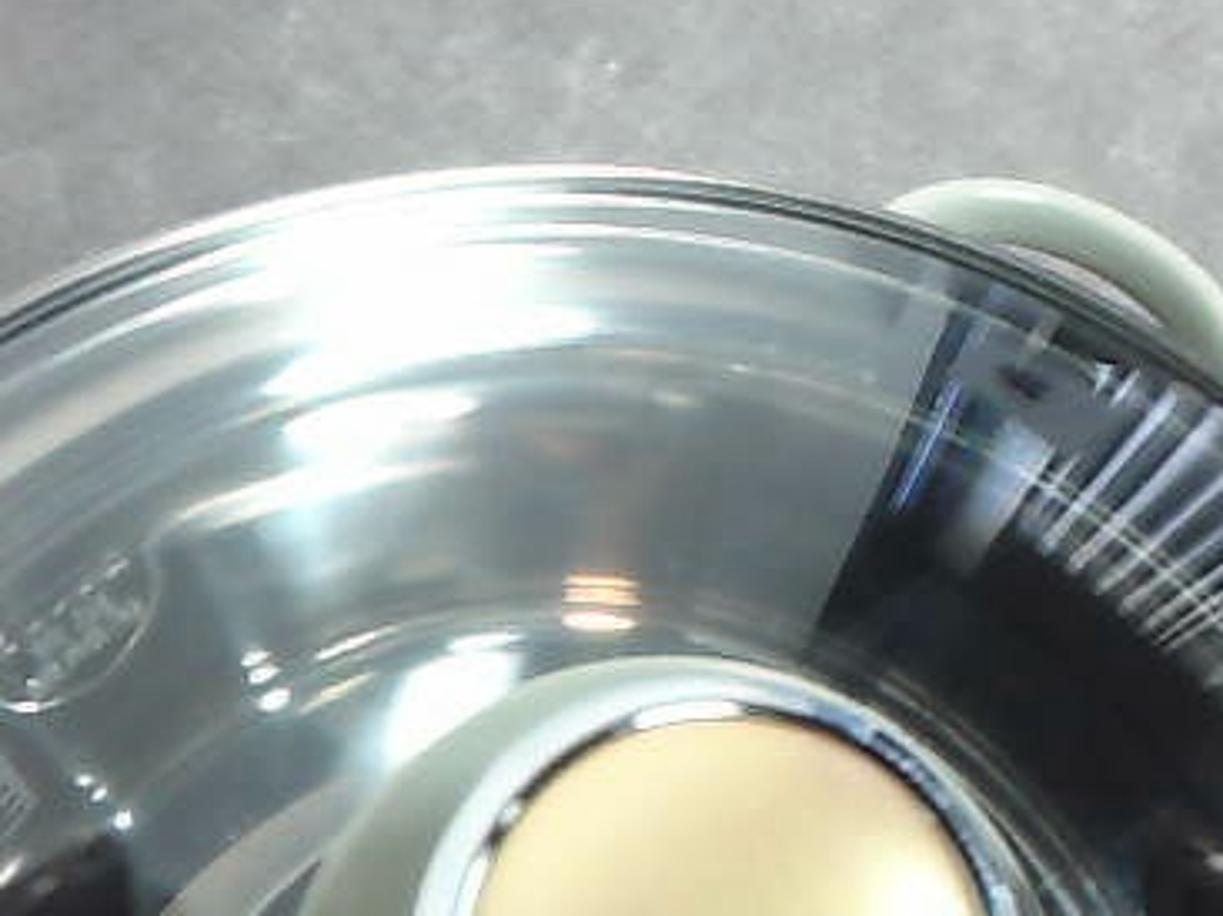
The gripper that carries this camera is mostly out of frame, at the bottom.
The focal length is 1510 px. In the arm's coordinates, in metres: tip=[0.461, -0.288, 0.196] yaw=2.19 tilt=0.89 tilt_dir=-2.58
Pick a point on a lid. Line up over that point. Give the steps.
Lid: pixel (195, 543)
Where the gripper would land: (638, 878)
Offset right in the image: about -0.056 m
Offset up in the image: about 0.062 m
Image right, in the arm's axes = (cos(yaw), sin(yaw)) = (cos(2.19), sin(2.19)) = (-0.580, 0.814)
Image up, in the arm's axes = (-sin(yaw), cos(yaw)) = (-0.814, -0.580)
Move = offset right * image right + offset up * image up = -0.056 * (-0.580, 0.814) + 0.062 * (-0.814, -0.580) = (-0.018, -0.082) m
New position = tip + move = (0.461, -0.288) + (-0.018, -0.082) = (0.443, -0.370) m
Distance to move = sqrt((-0.018)^2 + (-0.082)^2) = 0.084 m
Lined up to begin with (within 0.02 m)? 0.084 >= 0.02, so no
